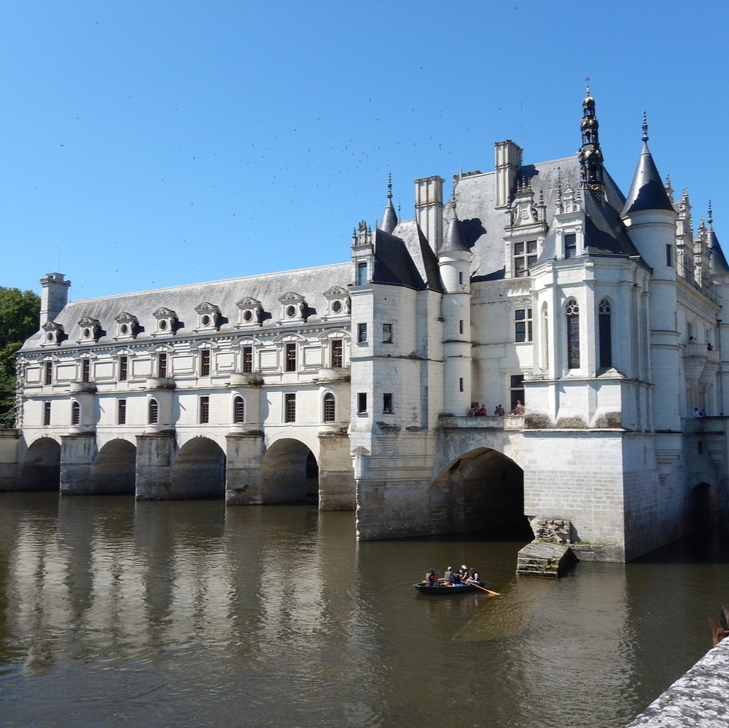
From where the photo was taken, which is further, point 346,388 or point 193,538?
point 346,388

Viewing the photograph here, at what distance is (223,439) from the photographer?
4678cm

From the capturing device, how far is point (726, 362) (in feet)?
129

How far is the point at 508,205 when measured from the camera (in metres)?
36.1

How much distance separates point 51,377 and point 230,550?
105ft

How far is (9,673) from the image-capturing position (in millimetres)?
15734

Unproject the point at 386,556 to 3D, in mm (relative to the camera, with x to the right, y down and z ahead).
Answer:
(847, 7305, 28062)

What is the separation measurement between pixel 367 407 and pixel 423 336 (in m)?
4.17

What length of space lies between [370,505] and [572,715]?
1792 centimetres

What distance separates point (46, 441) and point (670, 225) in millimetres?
46575

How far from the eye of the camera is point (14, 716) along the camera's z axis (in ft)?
44.5

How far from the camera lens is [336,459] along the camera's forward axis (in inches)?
1609

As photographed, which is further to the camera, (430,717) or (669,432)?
(669,432)

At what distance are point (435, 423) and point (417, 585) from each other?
11.3 metres

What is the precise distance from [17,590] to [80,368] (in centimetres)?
3313

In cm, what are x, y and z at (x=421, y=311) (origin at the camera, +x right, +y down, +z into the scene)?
(256, -236, 3316)

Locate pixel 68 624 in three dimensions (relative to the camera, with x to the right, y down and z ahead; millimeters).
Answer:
(-7783, 6846, 19484)

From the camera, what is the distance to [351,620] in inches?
779

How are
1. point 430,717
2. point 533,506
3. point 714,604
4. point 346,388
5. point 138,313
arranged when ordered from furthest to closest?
point 138,313 → point 346,388 → point 533,506 → point 714,604 → point 430,717

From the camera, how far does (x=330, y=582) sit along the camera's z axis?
24.3 m

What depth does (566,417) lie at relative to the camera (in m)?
27.5

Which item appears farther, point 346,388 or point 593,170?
point 346,388

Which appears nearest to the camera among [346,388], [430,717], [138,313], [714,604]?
[430,717]
